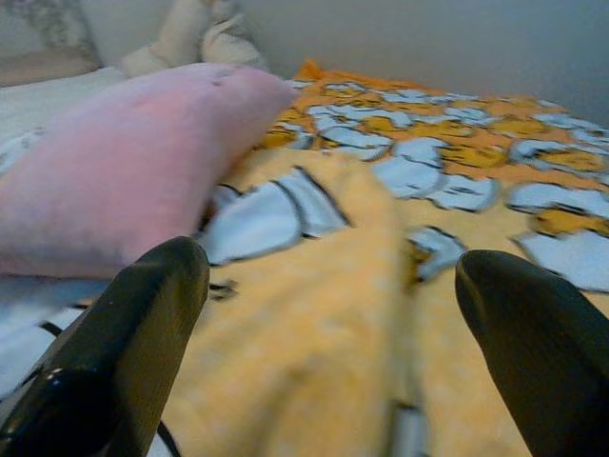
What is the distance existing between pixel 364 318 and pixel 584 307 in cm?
16.9

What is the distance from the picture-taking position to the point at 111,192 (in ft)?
0.976

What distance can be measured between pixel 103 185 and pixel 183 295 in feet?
0.833

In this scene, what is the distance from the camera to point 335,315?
23.6cm

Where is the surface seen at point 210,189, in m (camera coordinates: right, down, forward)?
(-0.088, -0.032, 0.372)

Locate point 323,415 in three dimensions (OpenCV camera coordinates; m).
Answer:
(0.011, 0.102, 0.202)

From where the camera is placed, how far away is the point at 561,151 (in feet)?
2.207

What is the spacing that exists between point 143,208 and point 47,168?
90 millimetres

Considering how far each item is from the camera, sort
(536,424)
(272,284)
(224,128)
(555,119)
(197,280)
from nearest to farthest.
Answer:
(536,424) → (197,280) → (272,284) → (224,128) → (555,119)

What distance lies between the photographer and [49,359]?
0.190 feet

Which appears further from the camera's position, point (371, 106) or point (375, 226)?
point (371, 106)

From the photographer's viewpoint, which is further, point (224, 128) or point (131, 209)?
point (224, 128)

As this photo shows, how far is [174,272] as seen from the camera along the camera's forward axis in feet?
0.264

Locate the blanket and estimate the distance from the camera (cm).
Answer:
(314, 353), 22.1 cm

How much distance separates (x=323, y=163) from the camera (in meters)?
0.421

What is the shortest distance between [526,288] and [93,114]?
1.254 ft

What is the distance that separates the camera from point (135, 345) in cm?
6.2

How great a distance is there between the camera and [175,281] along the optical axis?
0.080 metres
